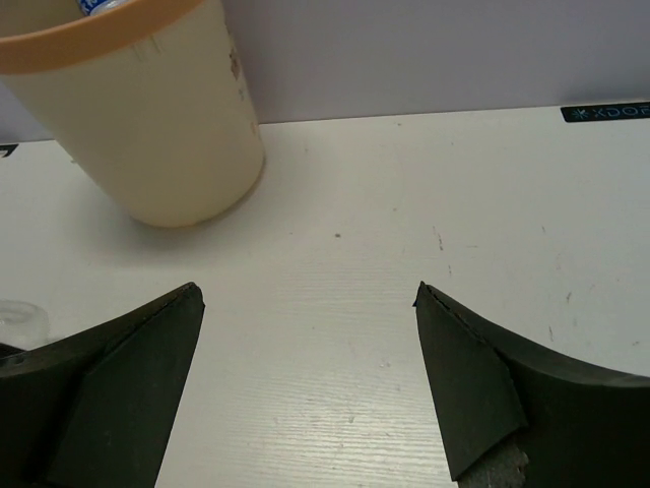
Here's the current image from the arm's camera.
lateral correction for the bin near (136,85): left
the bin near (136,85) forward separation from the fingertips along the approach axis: 24.0cm
